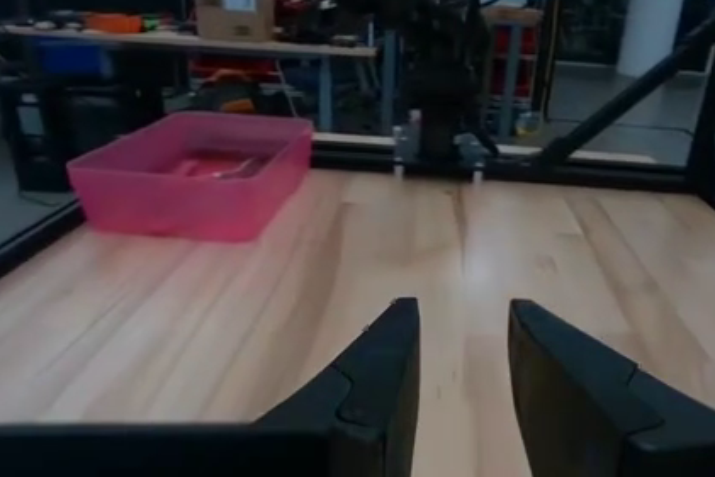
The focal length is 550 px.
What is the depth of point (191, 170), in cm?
70.6
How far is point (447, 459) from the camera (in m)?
0.310
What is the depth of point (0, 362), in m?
0.359
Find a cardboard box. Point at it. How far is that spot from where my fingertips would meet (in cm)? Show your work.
Where the fingertips would meet: at (477, 330), depth ≈ 11.0 cm
Cardboard box: at (236, 9), depth ≈ 254.3 cm
Ahead = object depth − fingertip depth = 254.3 − 11.0 = 243.3 cm
Right of the fingertips ≈ -89.2 cm
Down from the fingertips ≈ -106.7 cm
Total distance = √(ahead² + right² + down²) = √(243.3² + (-89.2)² + (-106.7)²) = 280.2 cm
